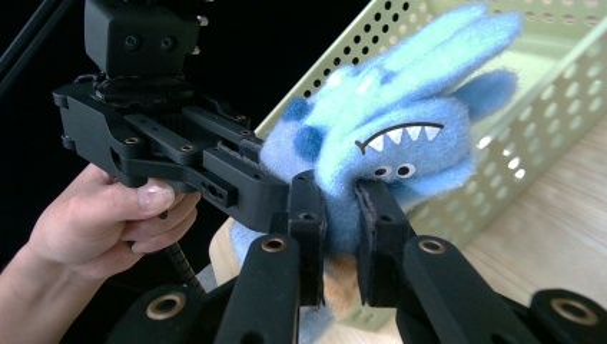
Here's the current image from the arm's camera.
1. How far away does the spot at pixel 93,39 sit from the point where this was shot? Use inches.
~6.1 inches
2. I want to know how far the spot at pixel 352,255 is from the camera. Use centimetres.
~8.7 centimetres
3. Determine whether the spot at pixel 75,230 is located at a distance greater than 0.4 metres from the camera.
no
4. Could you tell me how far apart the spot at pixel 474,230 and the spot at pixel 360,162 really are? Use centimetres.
~16.3 centimetres
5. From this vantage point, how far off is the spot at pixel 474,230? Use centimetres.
~20.6 centimetres
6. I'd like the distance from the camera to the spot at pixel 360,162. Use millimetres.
~84 millimetres
